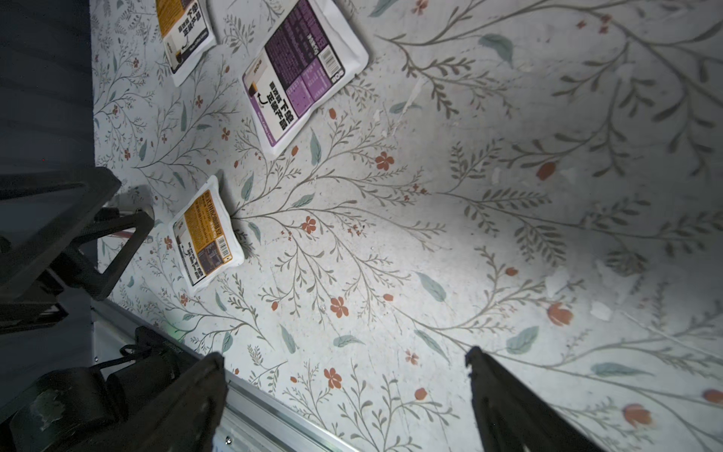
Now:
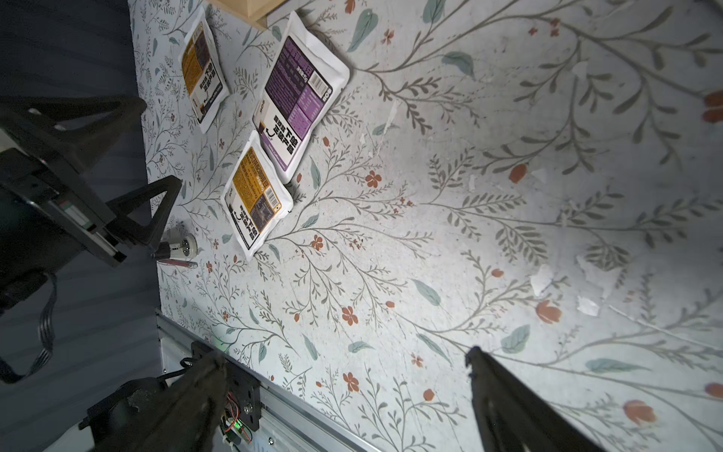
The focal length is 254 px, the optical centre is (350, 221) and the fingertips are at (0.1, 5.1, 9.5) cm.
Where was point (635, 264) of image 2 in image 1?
[653, 272]
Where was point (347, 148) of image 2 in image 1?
[357, 123]
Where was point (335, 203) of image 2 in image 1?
[336, 183]
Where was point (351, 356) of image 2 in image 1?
[335, 350]
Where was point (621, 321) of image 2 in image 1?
[632, 327]
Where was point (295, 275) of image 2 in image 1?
[278, 259]
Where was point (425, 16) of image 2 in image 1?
out of view
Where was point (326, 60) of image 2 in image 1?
[342, 36]
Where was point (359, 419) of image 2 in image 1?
[338, 417]
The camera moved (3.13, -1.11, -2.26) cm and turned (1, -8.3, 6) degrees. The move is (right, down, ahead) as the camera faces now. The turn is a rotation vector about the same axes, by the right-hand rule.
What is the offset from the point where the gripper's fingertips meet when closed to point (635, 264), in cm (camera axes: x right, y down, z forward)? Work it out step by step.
In image 1: (653, 272)
Lens distortion: small
With the camera's turn undone = (653, 272) rotated by (-1, 8.3, -6) degrees = (768, 247)
Disparity in x = 768 - 635 = 133 px
Pixels from centre = 768 - 350 = 418 px
Depth = (focal length * move right - pixels from centre * move ahead) / disparity = (254 * 3.13 - 418 * (-2.26)) / 133 = (795.02 - (-944.68)) / 133 = 1739.7 / 133 = 13.1 cm
Right of the camera ~ 14.8 cm
Down from the camera ~ 2.1 cm
From the fingertips = (right, down, depth) - fingertips = (14.8, 2.1, 13.1) - (0.1, 5.1, 9.5) = (14.7, -3.0, 3.6) cm
Between the fingers? no
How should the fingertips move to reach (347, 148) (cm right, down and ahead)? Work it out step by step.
In image 1: (357, 123)
Lens distortion: small
With the camera's turn undone = (357, 123) rotated by (-1, 8.3, -6) degrees = (384, 125)
Disparity in x = 384 - 347 = 37 px
Pixels from centre = 384 - 350 = 34 px
Depth = (focal length * move right - pixels from centre * move ahead) / disparity = (254 * 3.13 - 34 * (-2.26)) / 37 = (795.02 - (-76.84)) / 37 = 871.86 / 37 = 23.6 cm
Right of the camera ~ -0.3 cm
Down from the camera ~ -6.4 cm
From the fingertips = (right, down, depth) - fingertips = (-0.3, -6.4, 23.6) - (0.1, 5.1, 9.5) = (-0.4, -11.5, 14.1) cm
Between the fingers? no
